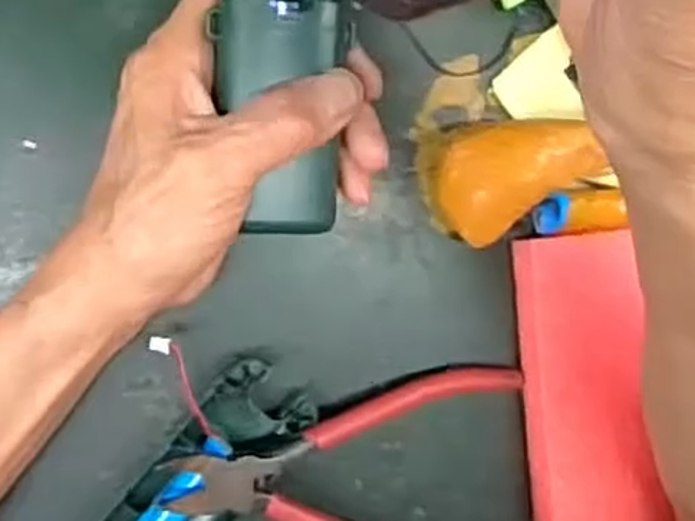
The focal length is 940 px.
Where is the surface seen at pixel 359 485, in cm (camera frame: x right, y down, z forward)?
(0.5, 9.4, 39.9)

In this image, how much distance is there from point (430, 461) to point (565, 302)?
0.090m

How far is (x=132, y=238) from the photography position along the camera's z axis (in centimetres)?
30.3

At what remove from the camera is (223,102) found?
0.324 m

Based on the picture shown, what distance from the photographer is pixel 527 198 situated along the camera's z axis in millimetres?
363

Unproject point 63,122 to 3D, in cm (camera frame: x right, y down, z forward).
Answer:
(-11.1, -5.4, 36.1)

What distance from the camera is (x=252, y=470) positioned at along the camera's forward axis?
14.34 inches

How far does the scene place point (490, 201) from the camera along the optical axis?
14.44 inches

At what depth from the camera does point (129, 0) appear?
360 millimetres

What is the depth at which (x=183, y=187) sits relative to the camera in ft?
0.973

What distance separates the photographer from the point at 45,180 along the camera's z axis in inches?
14.21

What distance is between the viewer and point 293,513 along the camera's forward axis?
37.0 cm

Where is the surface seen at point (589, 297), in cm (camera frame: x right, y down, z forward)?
(9.4, 1.4, 37.4)

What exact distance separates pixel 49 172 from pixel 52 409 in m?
0.094

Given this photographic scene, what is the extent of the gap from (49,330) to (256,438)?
0.338 ft
